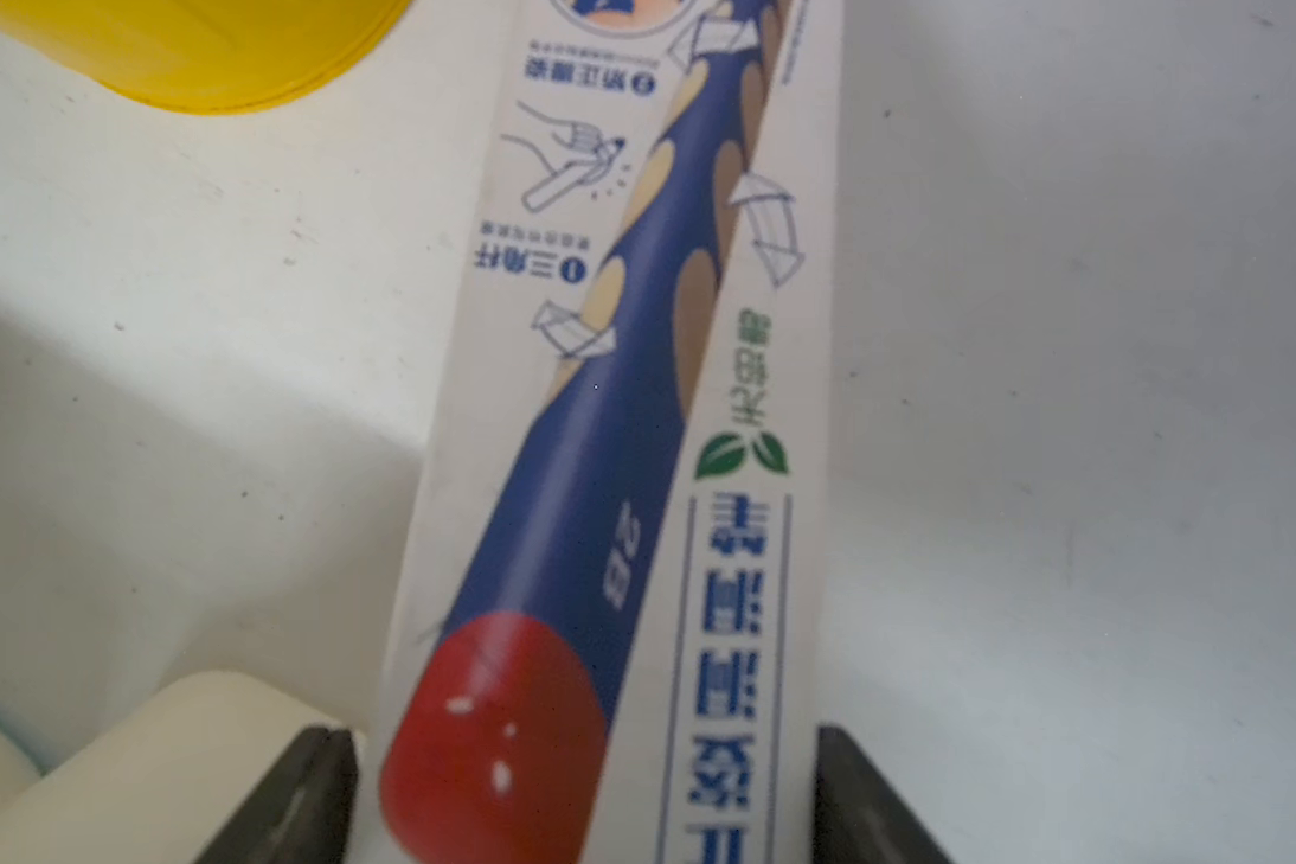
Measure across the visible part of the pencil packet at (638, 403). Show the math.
Physical span ≈ 4.4 cm
Edges: (445, 370), (826, 436)
Span in the image = √((826 - 445)² + (436 - 370)²) = 387 px
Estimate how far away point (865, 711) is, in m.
0.143
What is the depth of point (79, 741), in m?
0.154
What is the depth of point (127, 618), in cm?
15.3
